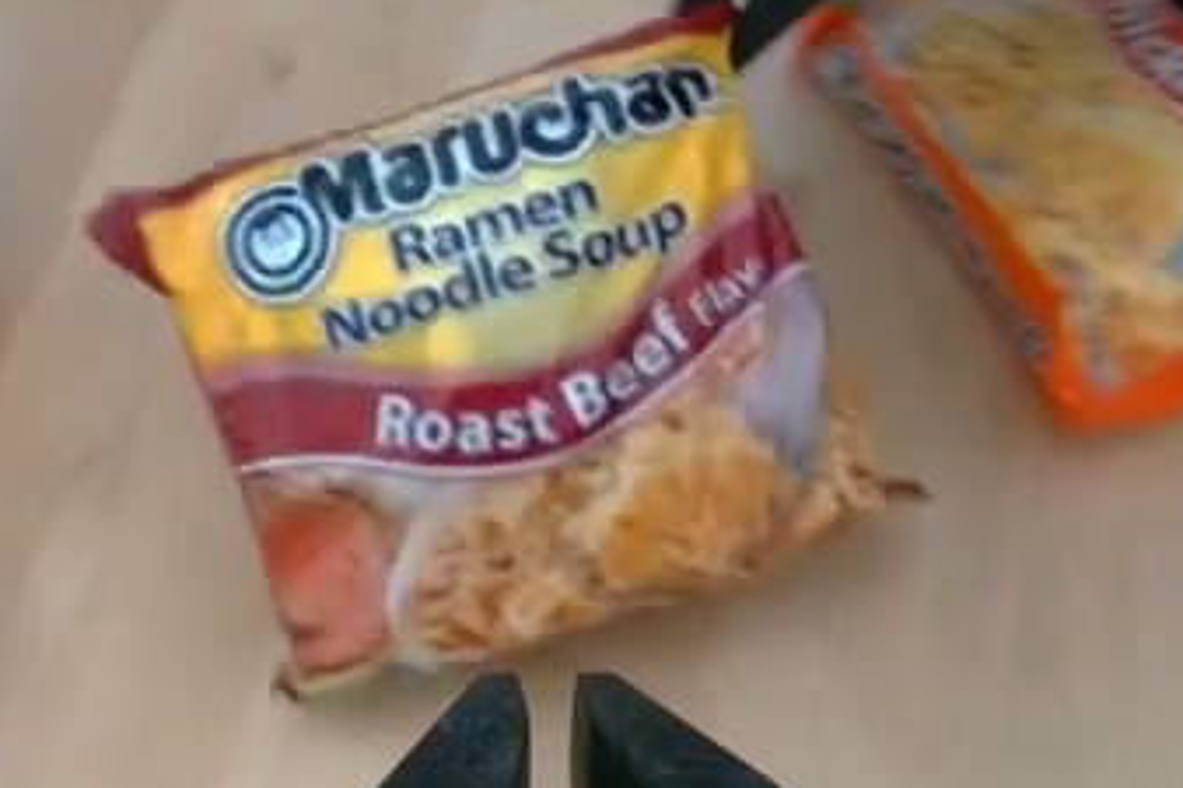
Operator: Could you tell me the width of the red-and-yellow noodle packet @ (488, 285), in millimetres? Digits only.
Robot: 111
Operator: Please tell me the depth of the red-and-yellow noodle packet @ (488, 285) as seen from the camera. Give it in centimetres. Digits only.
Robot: 20.3
